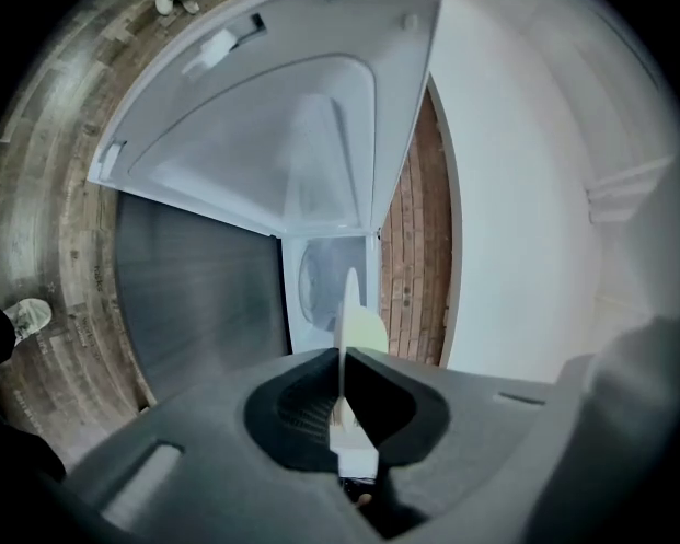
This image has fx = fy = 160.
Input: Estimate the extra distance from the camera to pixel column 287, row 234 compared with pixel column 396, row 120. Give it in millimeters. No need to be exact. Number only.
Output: 293
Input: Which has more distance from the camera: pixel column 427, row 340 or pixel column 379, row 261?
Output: pixel column 427, row 340
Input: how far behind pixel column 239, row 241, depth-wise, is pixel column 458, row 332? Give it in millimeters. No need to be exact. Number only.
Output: 425
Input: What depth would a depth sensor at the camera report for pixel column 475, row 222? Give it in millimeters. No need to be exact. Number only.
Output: 632
